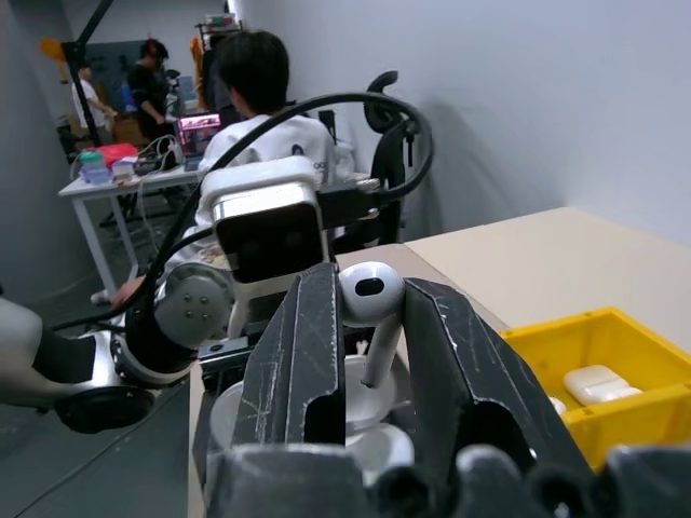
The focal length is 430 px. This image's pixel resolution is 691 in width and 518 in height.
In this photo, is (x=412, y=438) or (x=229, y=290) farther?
(x=229, y=290)

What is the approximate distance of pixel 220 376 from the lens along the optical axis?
6.73 inches

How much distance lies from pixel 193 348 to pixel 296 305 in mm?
250

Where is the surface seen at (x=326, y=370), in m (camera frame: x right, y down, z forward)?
(-0.002, 0.016, 0.063)

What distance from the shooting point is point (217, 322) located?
284 mm

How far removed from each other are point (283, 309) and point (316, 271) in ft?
0.058

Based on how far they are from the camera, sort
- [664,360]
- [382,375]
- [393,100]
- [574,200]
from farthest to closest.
1. [574,200]
2. [664,360]
3. [393,100]
4. [382,375]

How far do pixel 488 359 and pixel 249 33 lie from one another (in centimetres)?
118.1

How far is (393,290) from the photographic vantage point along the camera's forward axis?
96 mm

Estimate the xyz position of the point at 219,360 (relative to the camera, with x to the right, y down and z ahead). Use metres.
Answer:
(-0.049, 0.042, 0.173)

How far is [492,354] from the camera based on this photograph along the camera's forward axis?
6.7 centimetres

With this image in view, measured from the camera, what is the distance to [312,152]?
3.674 feet

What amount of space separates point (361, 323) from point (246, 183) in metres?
0.093

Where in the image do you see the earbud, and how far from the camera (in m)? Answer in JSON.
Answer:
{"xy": [370, 291], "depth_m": 0.096}

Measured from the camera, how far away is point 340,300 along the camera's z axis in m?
0.093

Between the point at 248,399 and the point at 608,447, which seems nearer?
the point at 248,399

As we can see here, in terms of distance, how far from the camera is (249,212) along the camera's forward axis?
0.530ft

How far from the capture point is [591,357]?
0.401 metres
